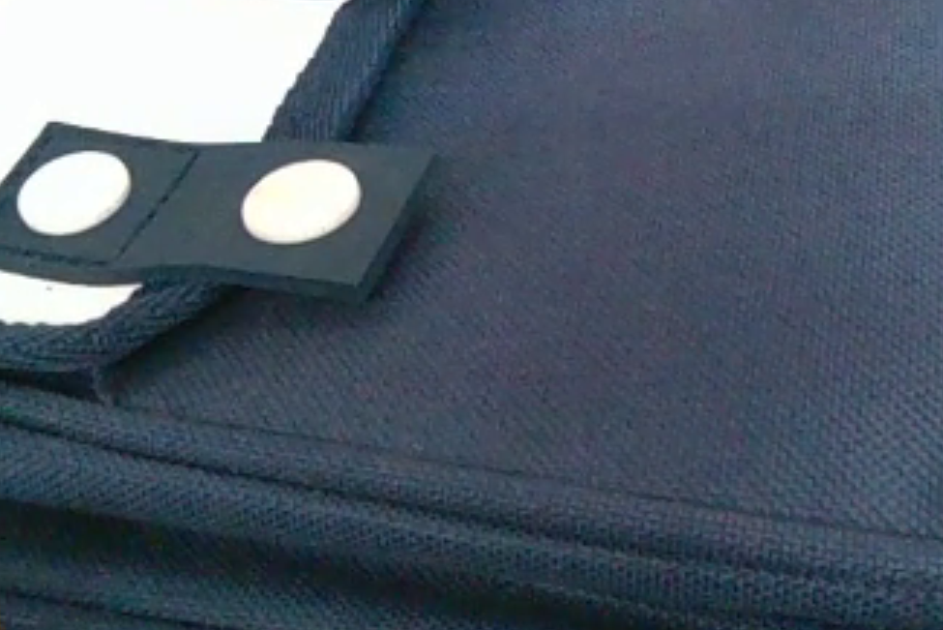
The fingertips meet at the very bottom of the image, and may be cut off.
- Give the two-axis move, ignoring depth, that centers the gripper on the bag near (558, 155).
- Right 0.0in / up 0.6in
